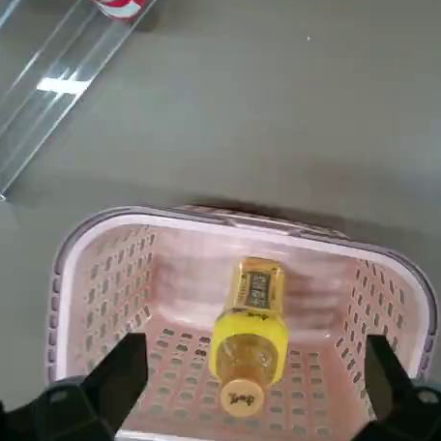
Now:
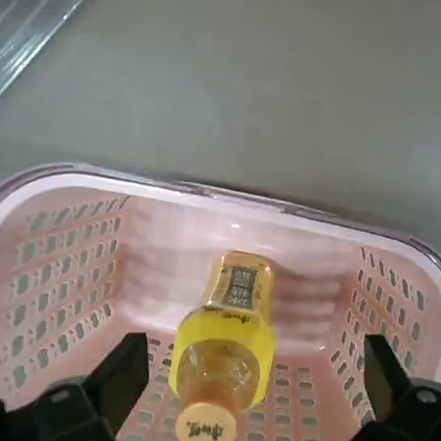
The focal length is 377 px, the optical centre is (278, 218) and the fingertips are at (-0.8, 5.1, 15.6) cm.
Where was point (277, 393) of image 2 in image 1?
[291, 374]
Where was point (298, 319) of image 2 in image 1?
[307, 312]
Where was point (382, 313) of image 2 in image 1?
[375, 306]
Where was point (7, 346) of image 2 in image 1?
[83, 344]
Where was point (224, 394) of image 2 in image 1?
[253, 374]
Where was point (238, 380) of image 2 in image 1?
[262, 364]
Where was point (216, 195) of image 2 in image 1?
[236, 225]
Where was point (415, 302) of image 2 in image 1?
[398, 298]
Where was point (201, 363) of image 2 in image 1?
[233, 352]
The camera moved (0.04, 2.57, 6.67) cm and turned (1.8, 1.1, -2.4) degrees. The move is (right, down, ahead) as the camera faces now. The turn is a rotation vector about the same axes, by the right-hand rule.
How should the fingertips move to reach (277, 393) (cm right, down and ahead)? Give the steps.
In image 1: (291, 374)
Lens distortion: small
Without the rotation = (291, 374) rotated by (-1.8, -1.1, 2.4) degrees = (277, 388)
Disparity in y = 388 - 393 = -5 px, too small to triangulate
Depth by eye ~ 34.6 cm
Right of the camera = (x - centre x) * depth / focal length = (277 - 278) * 34.6 / 377 = -0.1 cm
Down from the camera = (y - centre y) * depth / focal length = (393 - 218) * 34.6 / 377 = 16.1 cm
Offset = (right, down, depth) - fingertips = (-0.1, 16.1, 34.6) - (-0.8, 5.1, 15.6) = (0.7, 11.0, 19.0) cm
Is that point where the fingertips would close? no
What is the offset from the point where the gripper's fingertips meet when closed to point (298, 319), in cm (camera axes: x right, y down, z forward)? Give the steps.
In image 1: (307, 312)
Lens distortion: small
Without the rotation = (307, 312) rotated by (-1.8, -1.1, 2.4) degrees = (296, 326)
Disparity in y = 326 - 319 = 7 px, too small to triangulate
Depth by eye ~ 40.0 cm
Right of the camera = (x - centre x) * depth / focal length = (298 - 278) * 40.0 / 377 = 2.1 cm
Down from the camera = (y - centre y) * depth / focal length = (319 - 218) * 40.0 / 377 = 10.7 cm
Offset = (right, down, depth) - fingertips = (2.1, 10.7, 40.0) - (-0.8, 5.1, 15.6) = (2.9, 5.6, 24.4) cm
Is that point where the fingertips would close? no
